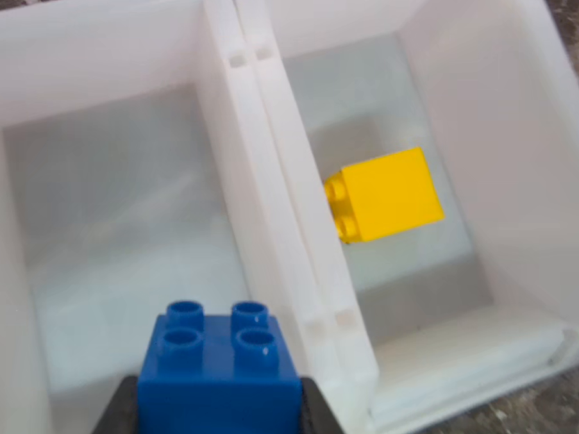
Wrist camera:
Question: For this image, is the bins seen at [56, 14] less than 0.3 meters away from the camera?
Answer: Yes.

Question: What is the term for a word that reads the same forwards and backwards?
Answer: Such a word is called a palindrome.

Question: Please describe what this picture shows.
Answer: A blue toy brick is held between dark gripper fingers above two adjoining white containers, one of which has a yellow toy brick lying inside it.

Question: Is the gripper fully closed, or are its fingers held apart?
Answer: Its fingers are held apart by the blue brick they are gripping.

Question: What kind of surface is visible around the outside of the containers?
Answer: The containers rest on a dark, mottled surface.

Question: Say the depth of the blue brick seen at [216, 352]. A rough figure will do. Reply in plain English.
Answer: I'd say 0.10 meters.

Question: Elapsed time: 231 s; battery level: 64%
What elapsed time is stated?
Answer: 231 s

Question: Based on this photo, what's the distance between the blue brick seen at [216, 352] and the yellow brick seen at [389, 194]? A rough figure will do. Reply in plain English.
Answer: Approximately 0.13 meters.

